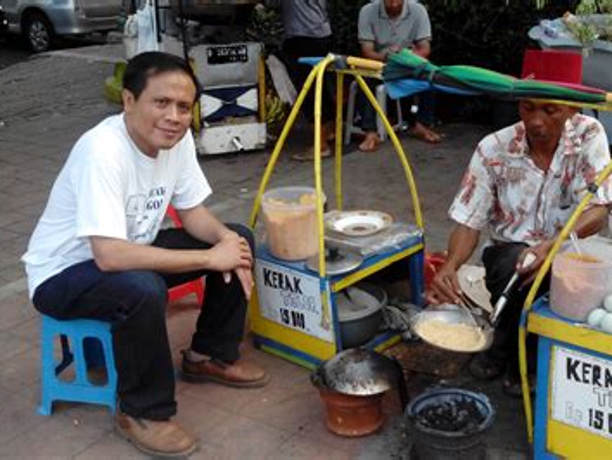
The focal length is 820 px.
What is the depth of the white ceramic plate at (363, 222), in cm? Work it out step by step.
Opposite edges: (325, 222), (393, 222)
Physical size ≈ 27.9 cm
Apparent size = 393 - 325 = 68 px
Distance = focal length * physical size / apparent size = 820 * 27.9 / 68 = 336.4 cm
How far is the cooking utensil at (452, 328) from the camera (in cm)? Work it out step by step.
Opposite edges: (411, 319), (492, 339)
Physical size ≈ 29.0 cm
Apparent size = sqrt((492 - 411)^2 + (339 - 319)^2) = 83 px
Distance = focal length * physical size / apparent size = 820 * 29.0 / 83 = 286.5 cm
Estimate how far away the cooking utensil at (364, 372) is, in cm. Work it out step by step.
Opposite edges: (314, 374), (402, 374)
Physical size ≈ 29.3 cm
Apparent size = 402 - 314 = 88 px
Distance = focal length * physical size / apparent size = 820 * 29.3 / 88 = 273.0 cm
